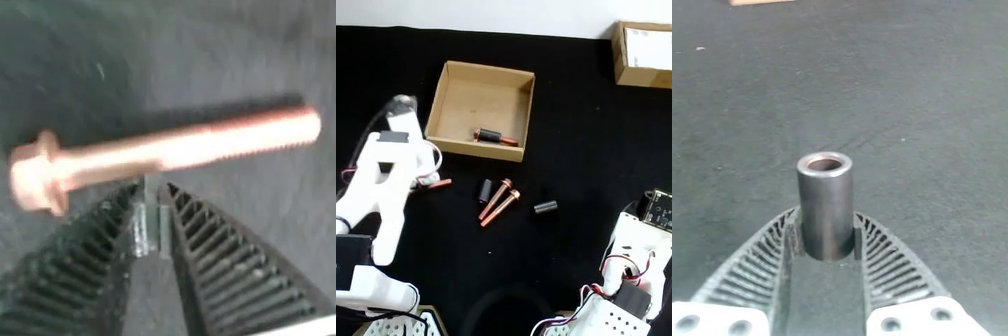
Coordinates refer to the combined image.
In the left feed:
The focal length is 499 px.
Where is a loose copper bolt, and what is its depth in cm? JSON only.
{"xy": [161, 151], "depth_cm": 13.7}
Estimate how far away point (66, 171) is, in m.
0.14
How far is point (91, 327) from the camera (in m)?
0.08
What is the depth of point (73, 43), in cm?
13.2
